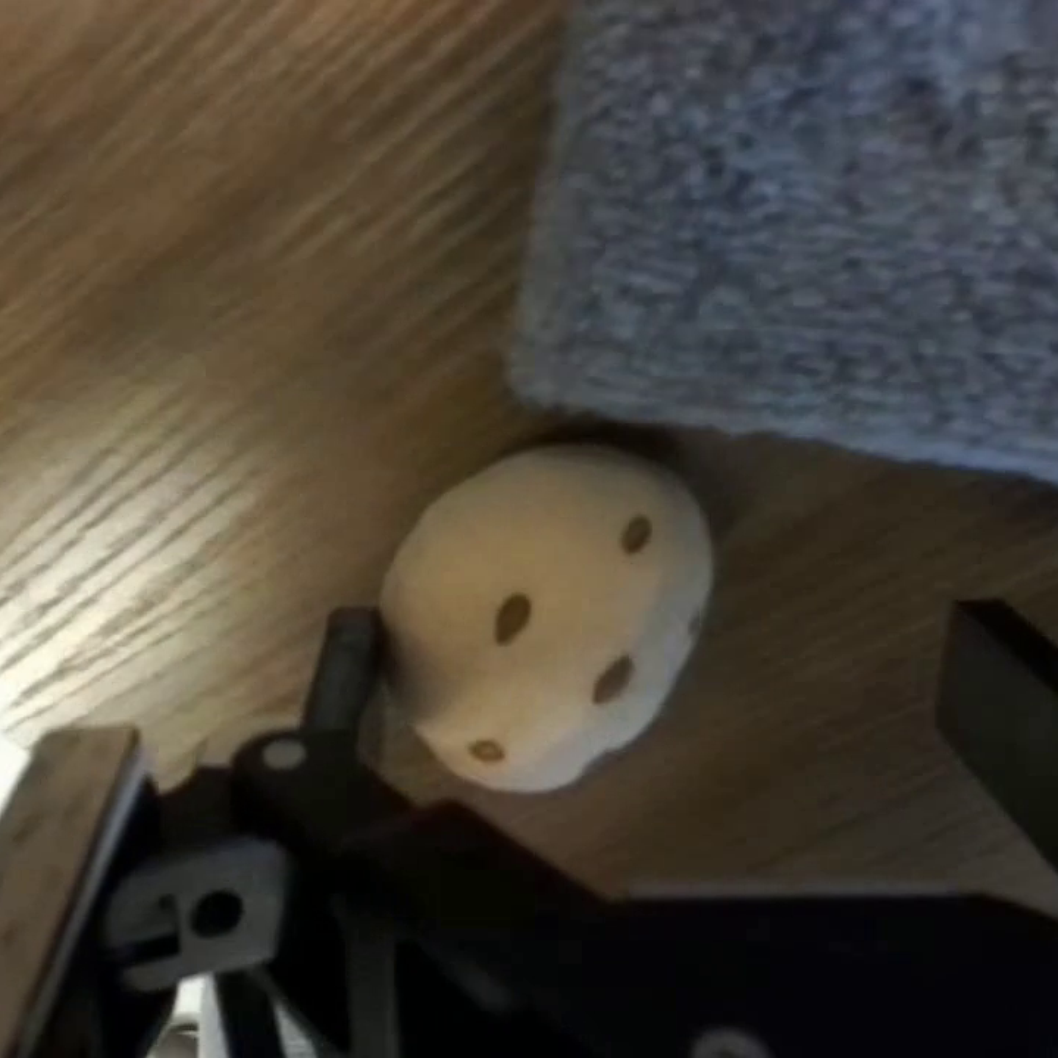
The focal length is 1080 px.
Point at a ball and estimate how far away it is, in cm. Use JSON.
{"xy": [560, 616], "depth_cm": 14.3}
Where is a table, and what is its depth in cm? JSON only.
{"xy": [135, 281], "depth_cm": 15.5}
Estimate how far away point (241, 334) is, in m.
0.159
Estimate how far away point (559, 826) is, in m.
0.197
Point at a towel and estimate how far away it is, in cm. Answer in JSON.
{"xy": [957, 250], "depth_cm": 12.4}
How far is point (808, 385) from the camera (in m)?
0.129
